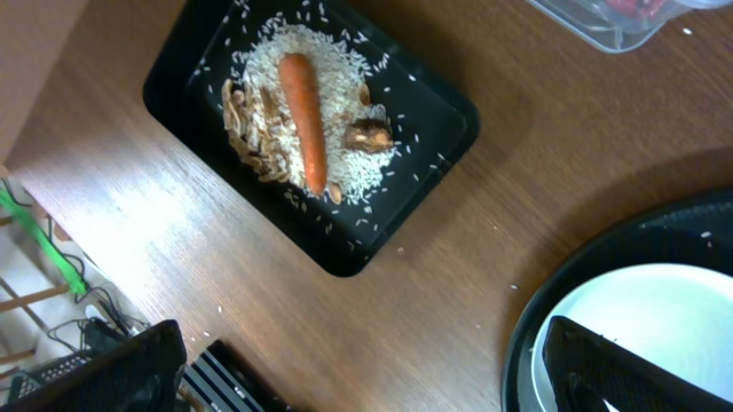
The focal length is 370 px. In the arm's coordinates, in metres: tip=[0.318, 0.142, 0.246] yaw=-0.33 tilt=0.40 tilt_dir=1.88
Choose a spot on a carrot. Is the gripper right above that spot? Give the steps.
Carrot: at (299, 84)
Where the gripper would land: (435, 206)
Error right in the image ~ -0.116 m
Error up in the image ~ 0.107 m
Image right, in the arm's axes = (cos(yaw), sin(yaw)) = (cos(-0.33), sin(-0.33)) = (0.946, -0.324)
Image up, in the arm's axes = (-sin(yaw), cos(yaw)) = (0.324, 0.946)
Move = error right * image right + error up * image up = -0.116 * (0.946, -0.324) + 0.107 * (0.324, 0.946) = (-0.075, 0.139) m
New position = tip + move = (0.318, 0.142) + (-0.075, 0.139) = (0.243, 0.281) m
Distance to move = sqrt((-0.075)**2 + 0.139**2) = 0.158 m
Lined up (within 0.02 m)? 0.158 >= 0.02, so no
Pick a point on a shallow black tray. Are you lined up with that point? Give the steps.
Shallow black tray: at (191, 68)
Where the gripper would land: (435, 206)
Error right in the image ~ -0.244 m
Error up in the image ~ 0.133 m
Image right, in the arm's axes = (cos(yaw), sin(yaw)) = (cos(-0.33), sin(-0.33)) = (0.946, -0.324)
Image up, in the arm's axes = (-sin(yaw), cos(yaw)) = (0.324, 0.946)
Move = error right * image right + error up * image up = -0.244 * (0.946, -0.324) + 0.133 * (0.324, 0.946) = (-0.188, 0.205) m
New position = tip + move = (0.318, 0.142) + (-0.188, 0.205) = (0.130, 0.347) m
Distance to move = sqrt((-0.188)**2 + 0.205**2) = 0.278 m
Lined up (within 0.02 m)? 0.278 >= 0.02, so no
